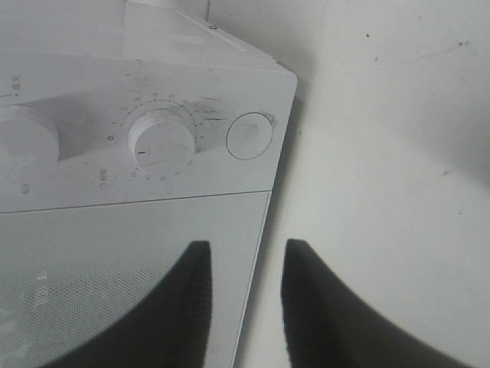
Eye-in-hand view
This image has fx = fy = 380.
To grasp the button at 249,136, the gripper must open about 1.3 in.
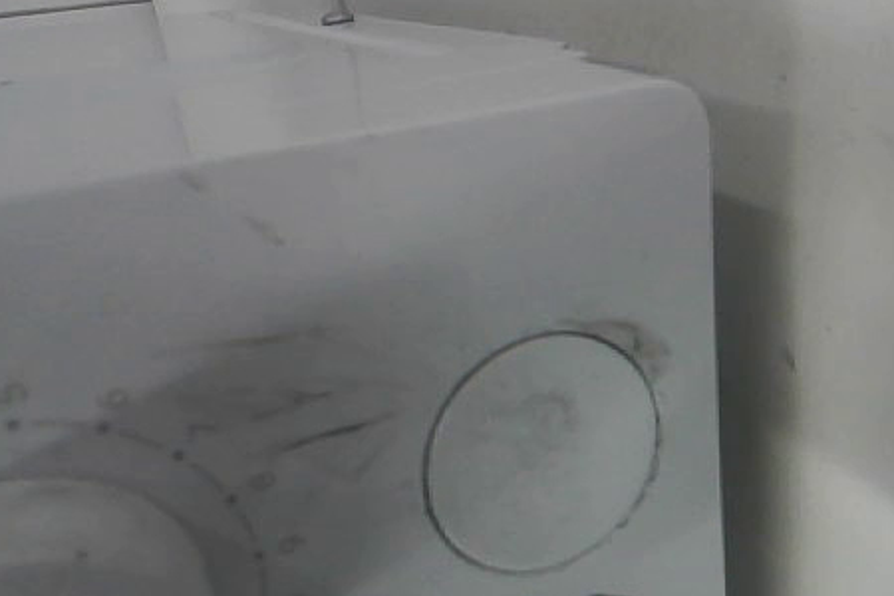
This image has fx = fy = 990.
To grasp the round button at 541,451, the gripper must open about 1.4 in.
